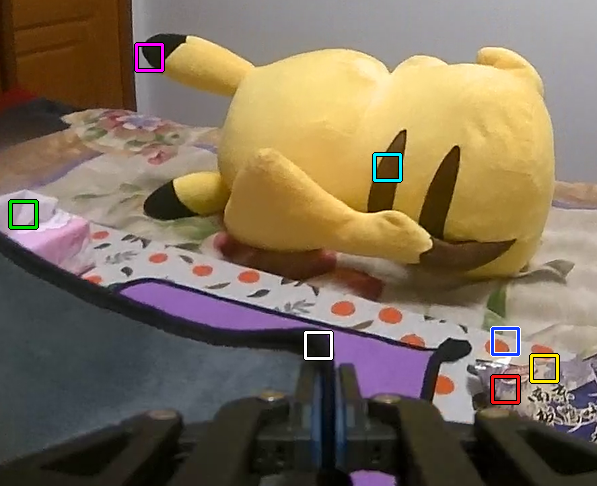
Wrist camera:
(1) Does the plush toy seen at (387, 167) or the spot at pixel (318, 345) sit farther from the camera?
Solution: Farther: the plush toy seen at (387, 167)
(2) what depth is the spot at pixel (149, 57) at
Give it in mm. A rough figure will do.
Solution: Around 599 millimeters.
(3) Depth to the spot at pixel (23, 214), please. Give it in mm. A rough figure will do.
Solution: That's 428 millimeters.
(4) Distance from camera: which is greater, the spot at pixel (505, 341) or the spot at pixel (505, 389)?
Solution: the spot at pixel (505, 341)
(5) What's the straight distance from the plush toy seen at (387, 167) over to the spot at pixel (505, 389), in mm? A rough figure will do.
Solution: My estimate is 256 millimeters.
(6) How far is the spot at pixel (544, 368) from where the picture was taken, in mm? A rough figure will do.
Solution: It's about 302 millimeters away.
